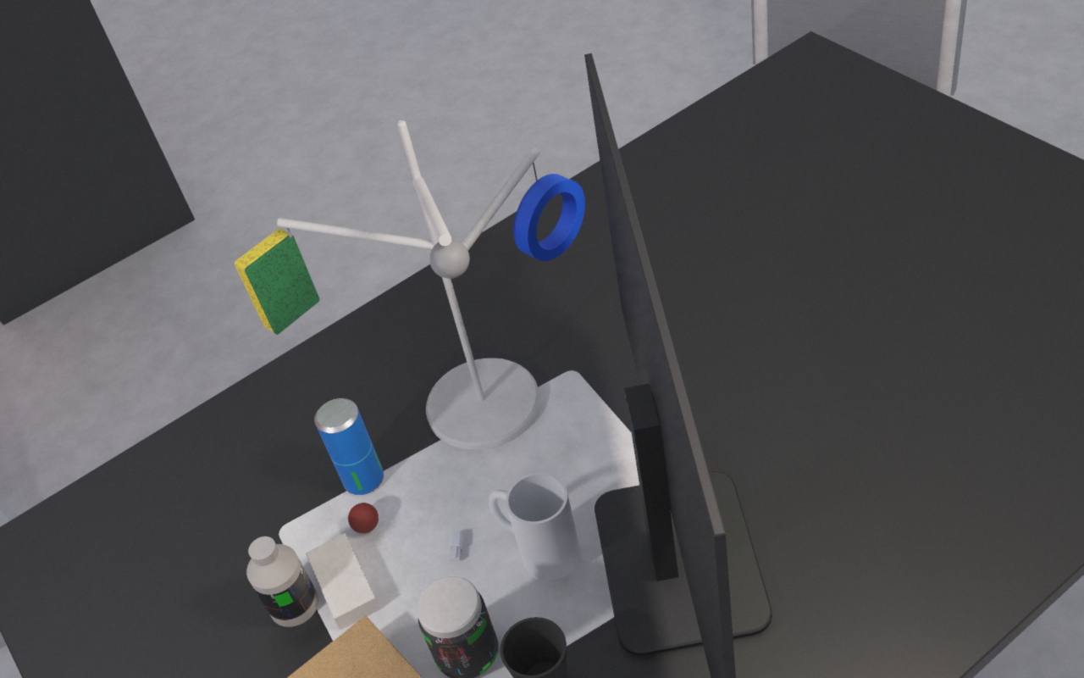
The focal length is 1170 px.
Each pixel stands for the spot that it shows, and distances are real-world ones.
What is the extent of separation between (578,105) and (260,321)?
3.694 feet

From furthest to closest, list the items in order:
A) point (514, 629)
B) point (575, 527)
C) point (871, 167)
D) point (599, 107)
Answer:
point (871, 167) → point (575, 527) → point (514, 629) → point (599, 107)

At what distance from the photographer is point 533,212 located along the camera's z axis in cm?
141.5

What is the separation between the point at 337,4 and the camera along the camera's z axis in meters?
4.04

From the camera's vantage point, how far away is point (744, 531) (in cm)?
134.4

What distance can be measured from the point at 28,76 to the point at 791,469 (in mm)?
2230

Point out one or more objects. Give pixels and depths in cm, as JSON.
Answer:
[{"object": "monitor", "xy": [667, 476], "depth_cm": 117.9}, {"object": "bottle", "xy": [281, 582], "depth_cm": 130.3}]

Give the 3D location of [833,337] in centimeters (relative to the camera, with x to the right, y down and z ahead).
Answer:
(38.3, -0.2, 154.0)

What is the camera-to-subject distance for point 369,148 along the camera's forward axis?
11.236 feet

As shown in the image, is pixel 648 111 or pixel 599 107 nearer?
pixel 599 107

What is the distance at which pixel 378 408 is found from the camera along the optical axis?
157.8cm

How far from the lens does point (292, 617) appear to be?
4.423 feet

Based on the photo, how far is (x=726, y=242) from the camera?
5.566 feet

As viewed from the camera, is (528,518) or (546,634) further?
(528,518)

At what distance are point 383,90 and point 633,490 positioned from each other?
2.49 metres

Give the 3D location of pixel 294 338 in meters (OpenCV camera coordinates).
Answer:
(-0.616, -0.001, 2.917)

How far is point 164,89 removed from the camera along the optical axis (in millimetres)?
3828

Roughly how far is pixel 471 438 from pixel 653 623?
35.4cm
